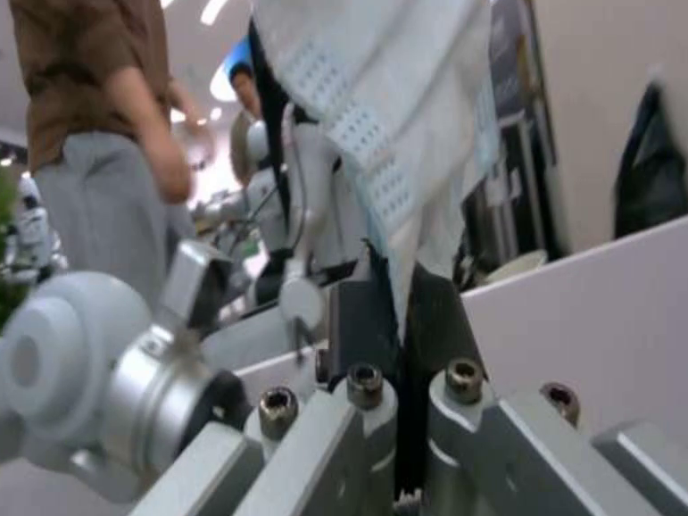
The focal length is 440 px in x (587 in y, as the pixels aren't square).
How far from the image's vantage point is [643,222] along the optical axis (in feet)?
4.243

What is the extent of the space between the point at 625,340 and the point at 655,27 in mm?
950

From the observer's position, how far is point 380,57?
0.396ft

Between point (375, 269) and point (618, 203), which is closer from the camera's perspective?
point (375, 269)

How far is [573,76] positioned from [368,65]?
71.50 inches

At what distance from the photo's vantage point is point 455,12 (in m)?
0.126

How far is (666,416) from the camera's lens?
64.5 cm

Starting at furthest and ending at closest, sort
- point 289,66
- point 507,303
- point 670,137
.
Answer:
point 670,137
point 507,303
point 289,66

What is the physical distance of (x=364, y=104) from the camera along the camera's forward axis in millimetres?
119

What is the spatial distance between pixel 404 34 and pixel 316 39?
0.025 metres

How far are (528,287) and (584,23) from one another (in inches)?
49.01

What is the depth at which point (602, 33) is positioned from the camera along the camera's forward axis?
1.444 meters

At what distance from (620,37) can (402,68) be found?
5.185 ft

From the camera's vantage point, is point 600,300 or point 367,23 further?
point 600,300

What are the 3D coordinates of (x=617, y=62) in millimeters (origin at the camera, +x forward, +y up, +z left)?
(1401, 472, -881)

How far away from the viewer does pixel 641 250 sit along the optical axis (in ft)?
2.093

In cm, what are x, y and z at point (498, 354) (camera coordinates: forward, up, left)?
(62.9, -10.6, -22.4)

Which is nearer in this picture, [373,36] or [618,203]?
[373,36]

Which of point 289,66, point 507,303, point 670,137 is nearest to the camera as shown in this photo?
point 289,66

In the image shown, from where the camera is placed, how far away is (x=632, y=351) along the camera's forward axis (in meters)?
0.641

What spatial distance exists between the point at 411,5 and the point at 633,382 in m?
0.691

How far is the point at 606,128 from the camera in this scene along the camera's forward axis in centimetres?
151.8

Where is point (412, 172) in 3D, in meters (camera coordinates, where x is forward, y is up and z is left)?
(0.122, 0.018, -0.019)
